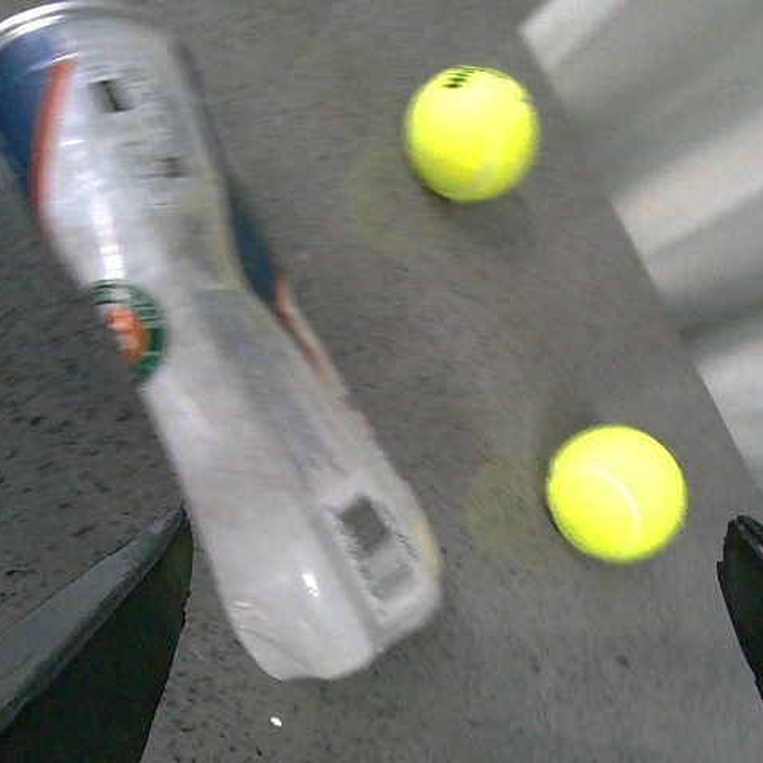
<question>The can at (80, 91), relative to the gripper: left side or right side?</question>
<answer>left</answer>
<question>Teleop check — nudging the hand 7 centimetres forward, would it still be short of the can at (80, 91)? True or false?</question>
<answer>true</answer>
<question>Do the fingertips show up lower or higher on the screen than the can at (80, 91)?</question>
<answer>lower</answer>
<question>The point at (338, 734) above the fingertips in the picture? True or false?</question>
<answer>false</answer>
